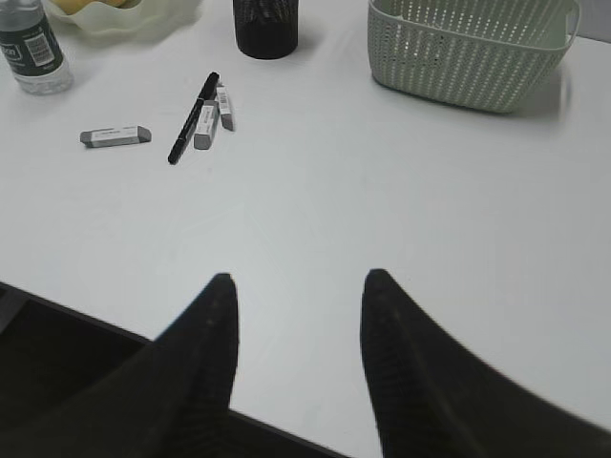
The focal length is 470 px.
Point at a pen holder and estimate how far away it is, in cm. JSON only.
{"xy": [265, 23], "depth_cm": 52.5}
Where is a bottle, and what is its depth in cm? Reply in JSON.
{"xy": [29, 43], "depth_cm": 45.5}
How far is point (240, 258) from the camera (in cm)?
38.5
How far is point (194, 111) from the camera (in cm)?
48.3
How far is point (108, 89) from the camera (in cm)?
51.2
